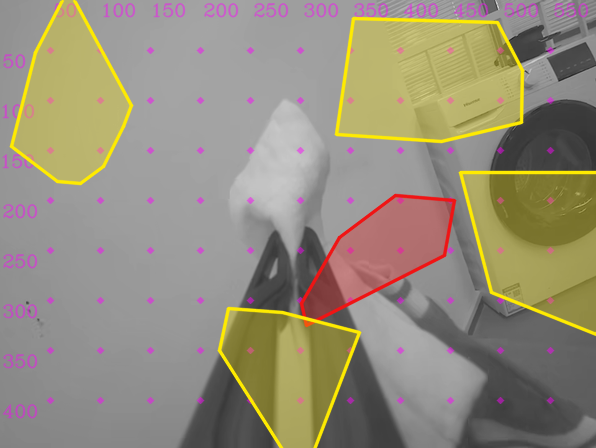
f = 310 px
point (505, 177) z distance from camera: 827 mm
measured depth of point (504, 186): 833 mm
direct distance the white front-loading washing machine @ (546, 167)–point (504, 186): 164 mm
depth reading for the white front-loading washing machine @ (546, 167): 858 mm
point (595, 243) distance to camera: 889 mm
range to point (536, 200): 880 mm
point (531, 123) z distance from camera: 782 mm
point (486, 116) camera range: 798 mm
